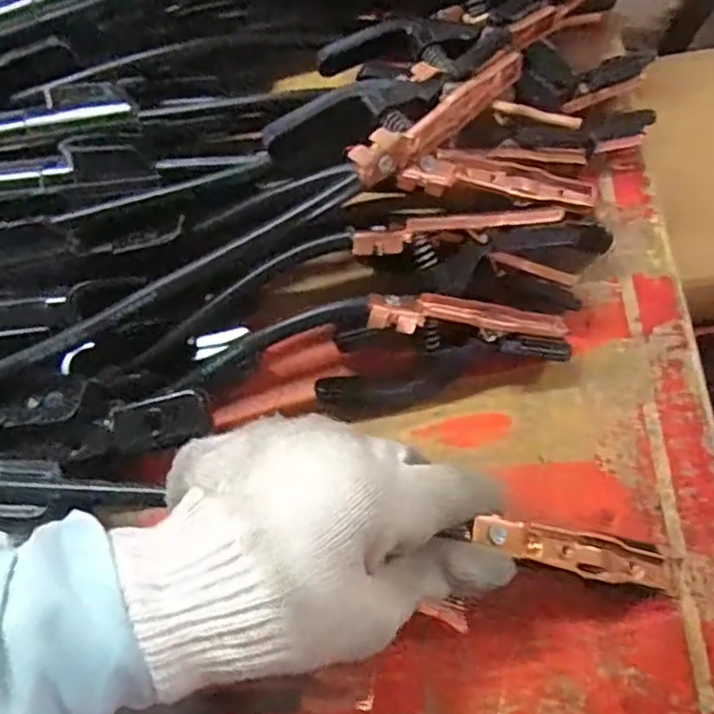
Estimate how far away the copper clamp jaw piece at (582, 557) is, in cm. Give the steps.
Edges: (471, 533), (668, 571)
Actual size ≈ 8.2 cm
Size in pixels = √((668 − 471)² + (571 − 533)²) = 201 px
Focal length ≈ 660 px
Depth = focal length × actual size ÷ size in pixels = 660 × 8.2 ÷ 201 = 26.9 cm
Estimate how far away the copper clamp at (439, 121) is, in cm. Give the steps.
Edges: (354, 170), (522, 67)
Actual size ≈ 8.7 cm
Size in pixels = √((522 − 354)² + (170 − 67)²) = 197 px
Depth = focal length × actual size ÷ size in pixels = 660 × 8.7 ÷ 197 = 29.1 cm
